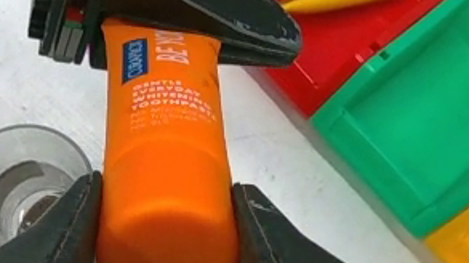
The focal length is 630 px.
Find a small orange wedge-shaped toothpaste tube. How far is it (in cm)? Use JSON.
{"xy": [167, 236], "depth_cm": 12.2}
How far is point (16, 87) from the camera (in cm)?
52.9
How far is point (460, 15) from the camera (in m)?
0.525
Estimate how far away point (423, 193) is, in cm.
49.6
